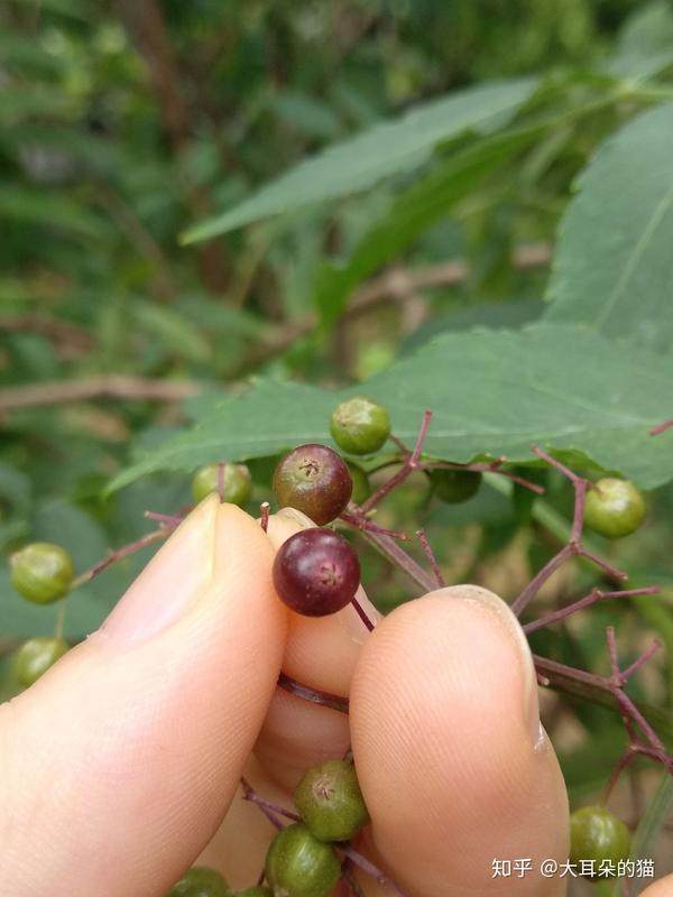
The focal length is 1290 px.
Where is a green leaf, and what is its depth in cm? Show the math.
Pixel: (375, 153)
Edges: (183, 240), (533, 82)
Apparent size = sqrt((533 - 183)^2 + (240 - 82)^2) = 384 px
Actual size: about 4.4 cm
Depth = focal length * actual size / apparent size = 1290 * 4.4 / 384 = 14.8 cm
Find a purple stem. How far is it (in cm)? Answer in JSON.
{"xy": [586, 603], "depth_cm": 9.4}
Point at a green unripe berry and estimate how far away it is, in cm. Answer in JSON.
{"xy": [331, 801], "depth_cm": 9.3}
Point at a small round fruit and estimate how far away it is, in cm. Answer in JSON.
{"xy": [316, 572], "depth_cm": 8.8}
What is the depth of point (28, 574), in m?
0.110
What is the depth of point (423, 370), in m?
0.109
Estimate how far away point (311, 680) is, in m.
0.099
